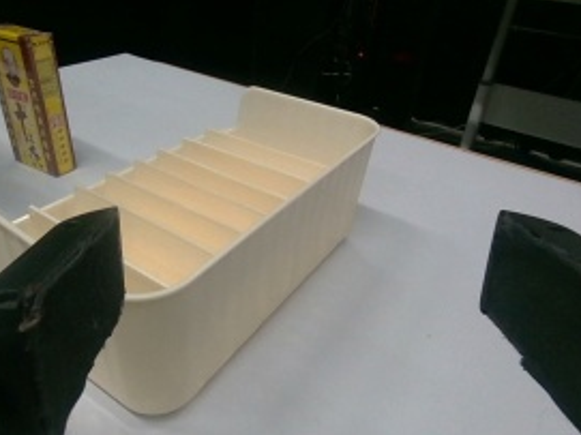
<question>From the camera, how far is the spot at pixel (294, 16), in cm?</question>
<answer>209.9</answer>
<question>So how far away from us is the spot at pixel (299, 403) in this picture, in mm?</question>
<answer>242</answer>
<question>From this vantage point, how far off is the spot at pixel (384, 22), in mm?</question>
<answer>2011</answer>
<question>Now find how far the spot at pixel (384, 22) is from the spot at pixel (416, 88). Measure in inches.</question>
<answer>12.5</answer>
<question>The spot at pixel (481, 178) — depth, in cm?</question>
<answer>48.3</answer>
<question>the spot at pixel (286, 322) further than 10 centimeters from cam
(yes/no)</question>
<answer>Yes.</answer>
